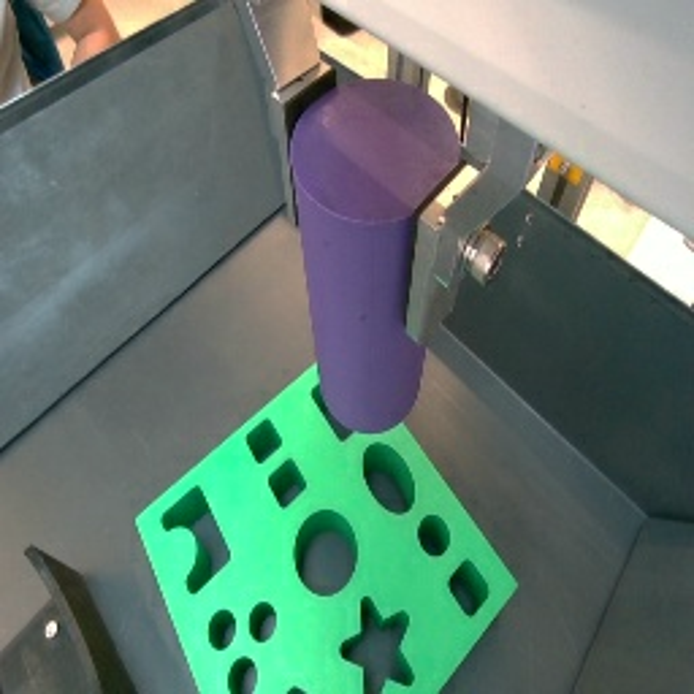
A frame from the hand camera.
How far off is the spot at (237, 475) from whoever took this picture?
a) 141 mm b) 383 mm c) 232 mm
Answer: b) 383 mm
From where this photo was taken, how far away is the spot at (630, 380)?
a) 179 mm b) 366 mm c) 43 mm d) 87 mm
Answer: b) 366 mm
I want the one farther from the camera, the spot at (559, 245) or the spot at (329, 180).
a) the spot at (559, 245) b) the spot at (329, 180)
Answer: a) the spot at (559, 245)
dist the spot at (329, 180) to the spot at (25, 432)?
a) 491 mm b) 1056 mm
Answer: a) 491 mm
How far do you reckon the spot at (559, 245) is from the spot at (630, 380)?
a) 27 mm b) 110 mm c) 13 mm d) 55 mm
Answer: b) 110 mm
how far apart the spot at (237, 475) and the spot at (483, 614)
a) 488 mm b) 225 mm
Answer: b) 225 mm
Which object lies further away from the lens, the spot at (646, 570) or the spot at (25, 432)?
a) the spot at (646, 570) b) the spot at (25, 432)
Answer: b) the spot at (25, 432)
